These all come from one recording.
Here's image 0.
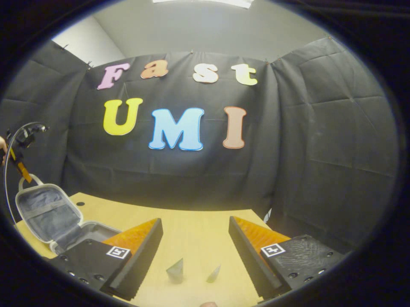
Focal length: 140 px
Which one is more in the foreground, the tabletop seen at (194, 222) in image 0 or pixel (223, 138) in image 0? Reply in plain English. Going with the tabletop seen at (194, 222) in image 0.
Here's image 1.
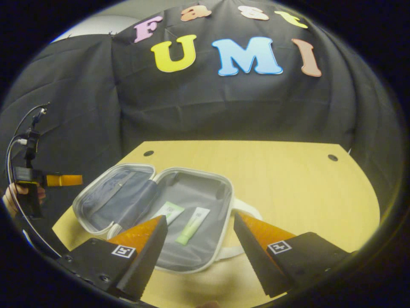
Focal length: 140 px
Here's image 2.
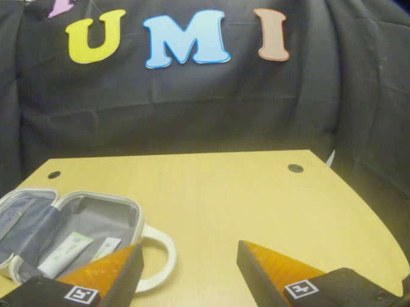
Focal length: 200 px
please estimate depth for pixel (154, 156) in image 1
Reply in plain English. Maybe 612 millimeters.
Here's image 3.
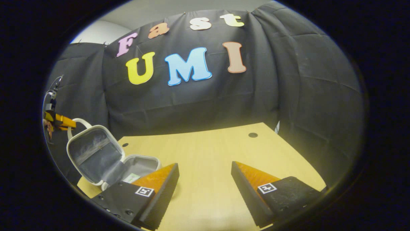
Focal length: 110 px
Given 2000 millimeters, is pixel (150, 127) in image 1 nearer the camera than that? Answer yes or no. yes
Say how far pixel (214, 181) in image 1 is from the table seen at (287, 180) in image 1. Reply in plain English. approx 238 millimeters
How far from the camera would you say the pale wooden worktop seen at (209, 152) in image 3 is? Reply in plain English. The depth is 474 millimeters.
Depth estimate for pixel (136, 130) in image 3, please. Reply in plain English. It's about 845 millimeters away.
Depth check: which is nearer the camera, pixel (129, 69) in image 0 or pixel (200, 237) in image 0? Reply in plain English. Pixel (200, 237) in image 0 is closest.
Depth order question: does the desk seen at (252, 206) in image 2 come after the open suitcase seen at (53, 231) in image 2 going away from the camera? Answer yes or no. yes
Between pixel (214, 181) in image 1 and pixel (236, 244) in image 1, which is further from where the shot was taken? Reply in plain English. The more distant is pixel (214, 181) in image 1.
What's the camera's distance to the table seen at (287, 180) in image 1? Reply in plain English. 368 millimeters or so.
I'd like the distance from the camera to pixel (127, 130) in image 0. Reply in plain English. 796 millimeters from the camera.
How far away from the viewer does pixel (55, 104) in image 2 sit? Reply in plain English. The depth is 691 millimeters.
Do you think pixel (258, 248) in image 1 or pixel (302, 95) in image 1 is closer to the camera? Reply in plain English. Pixel (258, 248) in image 1, I think.
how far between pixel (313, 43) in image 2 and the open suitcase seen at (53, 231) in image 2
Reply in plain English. It's about 1210 millimeters.
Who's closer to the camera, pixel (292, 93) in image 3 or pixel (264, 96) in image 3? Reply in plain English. Pretty sure it's pixel (292, 93) in image 3.
